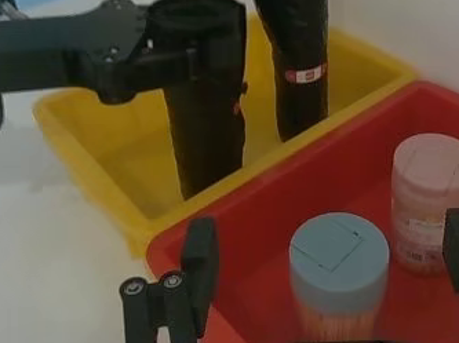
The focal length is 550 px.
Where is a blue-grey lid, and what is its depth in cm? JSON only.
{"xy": [339, 252], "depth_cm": 26.2}
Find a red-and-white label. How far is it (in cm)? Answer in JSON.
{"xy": [294, 75], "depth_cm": 40.4}
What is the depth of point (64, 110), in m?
0.415
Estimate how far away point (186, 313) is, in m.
0.140
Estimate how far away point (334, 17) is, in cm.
47.9
